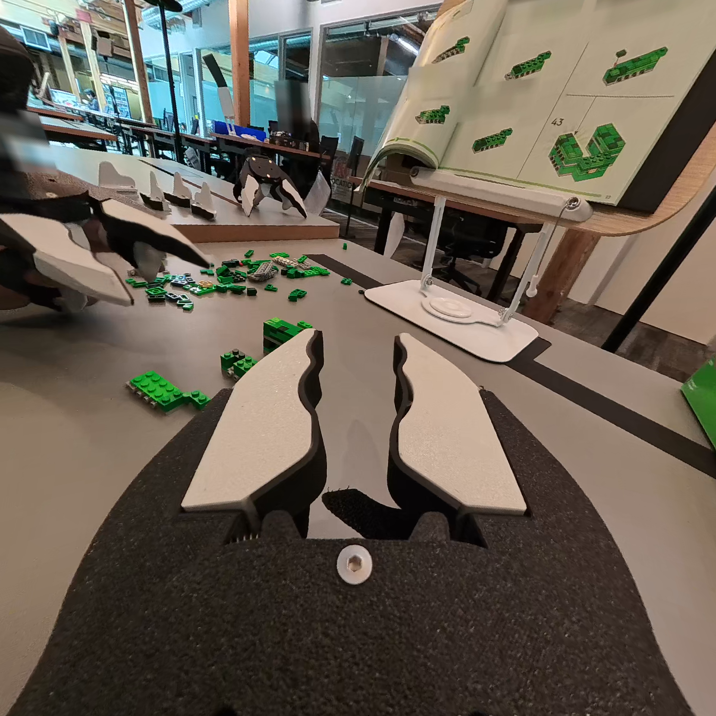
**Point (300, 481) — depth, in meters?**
0.068 meters.

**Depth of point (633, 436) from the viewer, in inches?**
10.8 inches.

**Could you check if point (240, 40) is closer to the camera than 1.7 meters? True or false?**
False.

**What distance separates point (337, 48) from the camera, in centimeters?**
449.2 centimeters.

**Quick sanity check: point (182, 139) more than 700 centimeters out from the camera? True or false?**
False.

